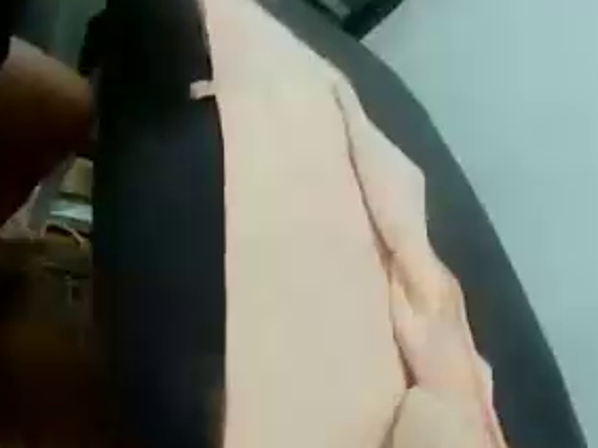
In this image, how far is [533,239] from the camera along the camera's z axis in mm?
718

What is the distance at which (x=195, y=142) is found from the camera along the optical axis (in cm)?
27.3

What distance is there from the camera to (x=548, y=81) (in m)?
0.765

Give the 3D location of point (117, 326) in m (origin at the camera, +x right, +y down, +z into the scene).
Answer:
(-0.080, 0.043, 0.180)

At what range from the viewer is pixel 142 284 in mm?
195

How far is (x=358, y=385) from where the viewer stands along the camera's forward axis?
0.232 metres

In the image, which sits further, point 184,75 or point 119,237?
point 184,75

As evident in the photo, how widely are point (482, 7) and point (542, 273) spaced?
2.156 ft

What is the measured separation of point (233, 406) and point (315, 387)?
0.166 feet

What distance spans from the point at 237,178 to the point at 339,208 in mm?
93

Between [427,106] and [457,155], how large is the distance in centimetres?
15.7

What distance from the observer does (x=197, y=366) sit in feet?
0.600

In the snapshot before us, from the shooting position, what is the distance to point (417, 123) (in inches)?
30.34

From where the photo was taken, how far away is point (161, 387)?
16.8 cm

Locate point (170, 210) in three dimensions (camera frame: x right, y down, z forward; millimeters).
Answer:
(-68, -9, 230)

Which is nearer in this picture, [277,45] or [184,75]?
[184,75]

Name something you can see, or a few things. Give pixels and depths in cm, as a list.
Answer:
- towel [303,301]: 24.6 cm

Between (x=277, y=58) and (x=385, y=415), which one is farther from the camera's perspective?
(x=277, y=58)
